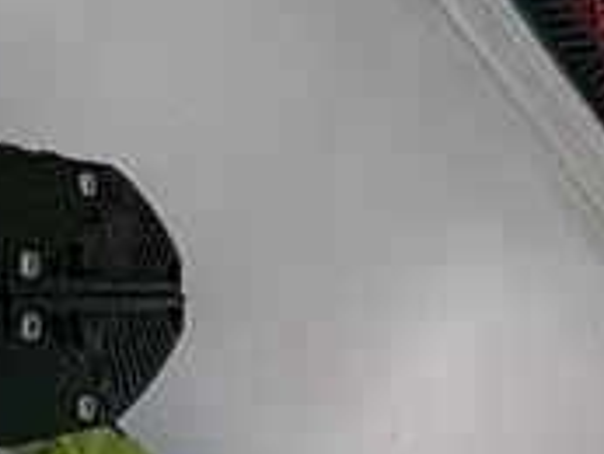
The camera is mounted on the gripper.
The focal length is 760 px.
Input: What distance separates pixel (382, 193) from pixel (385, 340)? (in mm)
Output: 66
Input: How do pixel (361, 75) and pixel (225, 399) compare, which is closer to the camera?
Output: pixel (225, 399)
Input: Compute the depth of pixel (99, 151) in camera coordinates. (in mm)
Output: 268
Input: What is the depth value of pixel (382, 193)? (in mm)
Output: 342
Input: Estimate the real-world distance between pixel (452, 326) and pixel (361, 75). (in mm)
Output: 123
